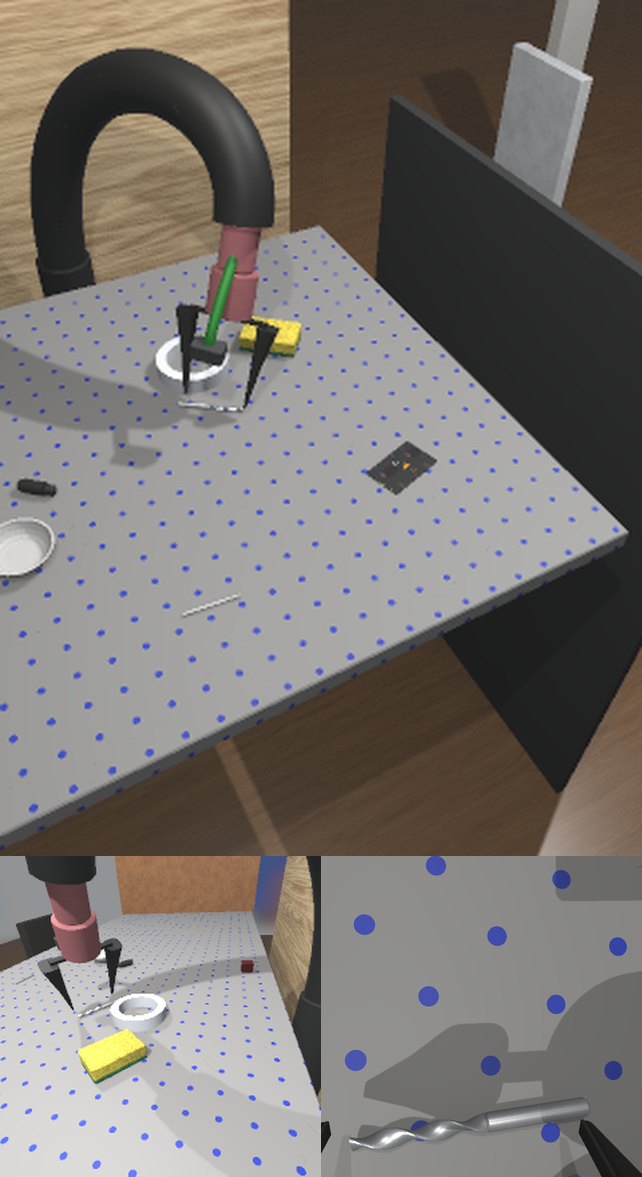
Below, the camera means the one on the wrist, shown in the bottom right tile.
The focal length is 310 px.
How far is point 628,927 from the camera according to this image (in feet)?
0.459

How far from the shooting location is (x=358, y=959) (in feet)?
0.392

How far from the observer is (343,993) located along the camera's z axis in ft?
0.387

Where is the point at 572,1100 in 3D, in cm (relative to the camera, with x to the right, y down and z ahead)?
(3.6, 3.4, 12.8)

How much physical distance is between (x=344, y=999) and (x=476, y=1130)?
0.072 meters

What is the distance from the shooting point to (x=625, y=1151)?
5.39 inches

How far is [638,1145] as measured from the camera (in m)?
0.138

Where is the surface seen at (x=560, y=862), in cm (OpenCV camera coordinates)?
(3.4, -6.6, 13.5)

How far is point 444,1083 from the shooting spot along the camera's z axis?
124 mm

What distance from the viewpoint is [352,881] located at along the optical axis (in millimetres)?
120

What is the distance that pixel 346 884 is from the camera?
11.9 centimetres

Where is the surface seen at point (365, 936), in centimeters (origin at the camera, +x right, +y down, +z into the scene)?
(-4.6, -3.2, 12.0)

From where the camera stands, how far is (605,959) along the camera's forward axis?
138 mm
